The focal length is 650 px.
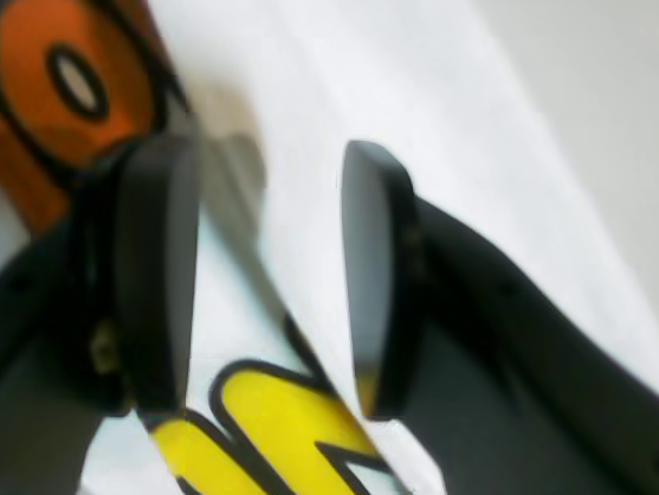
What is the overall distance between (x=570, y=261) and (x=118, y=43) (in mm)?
157

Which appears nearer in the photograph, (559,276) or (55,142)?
(55,142)

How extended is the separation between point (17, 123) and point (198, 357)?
7.9 cm

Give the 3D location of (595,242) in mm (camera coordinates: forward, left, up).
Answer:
(226, -87, 2)

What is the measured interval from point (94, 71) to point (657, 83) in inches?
7.00

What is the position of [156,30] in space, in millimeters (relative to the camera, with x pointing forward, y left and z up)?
(163, 45, 56)

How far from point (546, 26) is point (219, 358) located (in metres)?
0.140

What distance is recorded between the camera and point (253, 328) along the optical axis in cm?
18.7

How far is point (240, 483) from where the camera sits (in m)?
0.194

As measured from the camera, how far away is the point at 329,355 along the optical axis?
0.196 meters

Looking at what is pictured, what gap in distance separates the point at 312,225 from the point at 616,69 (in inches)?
4.42

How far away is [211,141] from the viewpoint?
173 mm

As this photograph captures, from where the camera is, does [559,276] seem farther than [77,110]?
Yes

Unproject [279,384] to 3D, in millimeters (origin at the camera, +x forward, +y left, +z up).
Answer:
(192, 15, -40)

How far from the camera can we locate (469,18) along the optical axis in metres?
0.194

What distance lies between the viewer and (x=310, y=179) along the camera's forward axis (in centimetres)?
18.4

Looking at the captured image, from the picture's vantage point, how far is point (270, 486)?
0.197m

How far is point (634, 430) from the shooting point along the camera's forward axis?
0.208ft

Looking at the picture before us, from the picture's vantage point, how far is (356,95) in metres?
0.185

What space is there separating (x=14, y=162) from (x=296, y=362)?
0.315 ft
